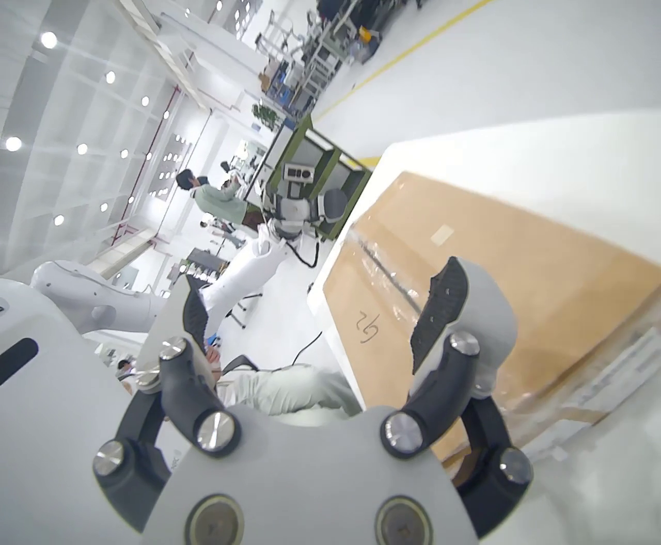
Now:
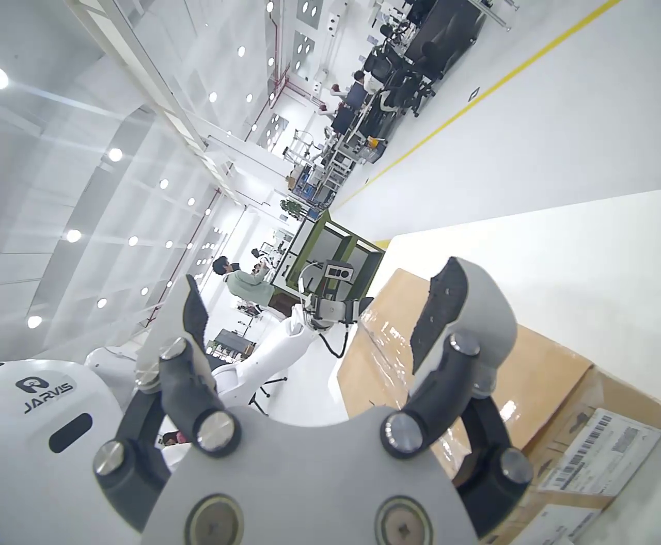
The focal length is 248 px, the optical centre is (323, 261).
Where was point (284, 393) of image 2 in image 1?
[260, 308]
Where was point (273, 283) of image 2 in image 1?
[247, 199]
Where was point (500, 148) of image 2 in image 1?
[511, 59]
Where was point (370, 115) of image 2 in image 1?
[364, 1]
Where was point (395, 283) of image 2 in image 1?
[399, 187]
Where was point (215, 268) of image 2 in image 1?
[179, 181]
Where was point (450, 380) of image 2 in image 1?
on the gripper
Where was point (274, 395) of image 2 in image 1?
[251, 309]
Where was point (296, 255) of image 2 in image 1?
[272, 168]
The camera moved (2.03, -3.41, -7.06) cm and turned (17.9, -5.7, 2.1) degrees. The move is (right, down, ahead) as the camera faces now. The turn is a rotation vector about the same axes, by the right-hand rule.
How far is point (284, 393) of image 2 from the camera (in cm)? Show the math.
In image 1: (260, 308)
Lens distortion: small
With the camera's turn undone = (260, 308) rotated by (-17.9, 5.7, -2.1) degrees = (283, 397)
Shift in y = 397 - 393 = 4 px, too small to triangulate
Depth by eye ≈ 300.9 cm
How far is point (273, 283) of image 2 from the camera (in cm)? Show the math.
In image 1: (247, 199)
Lens distortion: small
With the camera's turn undone = (247, 199) rotated by (-17.9, 5.7, -2.1) degrees = (274, 281)
Shift in y = 281 - 283 = -2 px, too small to triangulate
Depth by eye ≈ 223.5 cm
